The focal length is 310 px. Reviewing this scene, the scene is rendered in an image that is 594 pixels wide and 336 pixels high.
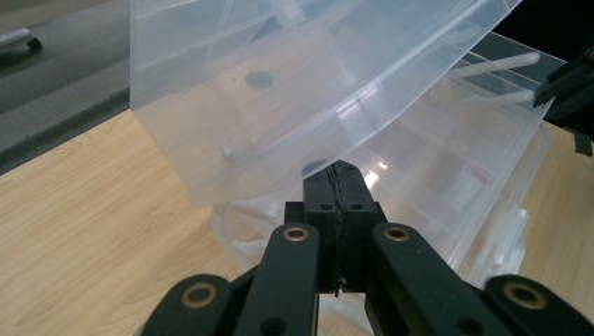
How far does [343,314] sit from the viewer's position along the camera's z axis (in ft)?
0.937

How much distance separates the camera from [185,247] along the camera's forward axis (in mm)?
321

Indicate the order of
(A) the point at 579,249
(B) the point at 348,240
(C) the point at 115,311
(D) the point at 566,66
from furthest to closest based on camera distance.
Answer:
1. (A) the point at 579,249
2. (C) the point at 115,311
3. (D) the point at 566,66
4. (B) the point at 348,240

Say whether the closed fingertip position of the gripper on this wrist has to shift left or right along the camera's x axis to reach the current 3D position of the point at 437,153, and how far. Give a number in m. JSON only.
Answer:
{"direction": "right", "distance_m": 0.178}

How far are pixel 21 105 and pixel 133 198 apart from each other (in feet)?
4.260

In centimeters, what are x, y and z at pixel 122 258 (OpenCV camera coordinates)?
(-17.9, 9.2, 31.0)

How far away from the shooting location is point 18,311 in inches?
10.84

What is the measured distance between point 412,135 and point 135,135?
384 millimetres

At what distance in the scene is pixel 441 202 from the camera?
359 millimetres

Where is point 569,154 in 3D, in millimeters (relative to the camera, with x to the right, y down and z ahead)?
(385, -19, 427)

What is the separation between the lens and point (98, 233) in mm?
326

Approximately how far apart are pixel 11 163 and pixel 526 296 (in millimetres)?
1388

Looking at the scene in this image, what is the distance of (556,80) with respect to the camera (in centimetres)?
23.5

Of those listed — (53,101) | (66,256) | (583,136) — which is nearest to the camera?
(66,256)

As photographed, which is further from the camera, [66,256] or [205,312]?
[66,256]

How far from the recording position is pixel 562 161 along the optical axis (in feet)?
1.374

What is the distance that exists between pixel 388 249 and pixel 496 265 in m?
0.217

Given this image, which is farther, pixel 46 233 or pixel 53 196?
pixel 53 196

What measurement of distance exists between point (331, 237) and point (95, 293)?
0.306 m

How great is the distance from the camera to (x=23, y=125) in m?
1.159

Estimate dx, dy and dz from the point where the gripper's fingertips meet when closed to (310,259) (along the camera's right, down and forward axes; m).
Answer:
(-0.007, 0.012, -0.049)

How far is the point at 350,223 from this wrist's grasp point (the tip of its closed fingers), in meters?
0.034

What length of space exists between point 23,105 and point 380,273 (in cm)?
163.6

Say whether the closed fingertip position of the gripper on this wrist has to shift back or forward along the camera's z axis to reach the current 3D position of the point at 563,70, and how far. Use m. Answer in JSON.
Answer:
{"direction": "forward", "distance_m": 0.117}

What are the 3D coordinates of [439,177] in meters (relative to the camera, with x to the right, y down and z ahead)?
(0.179, 0.011, 0.382)

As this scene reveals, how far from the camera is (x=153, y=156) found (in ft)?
1.296
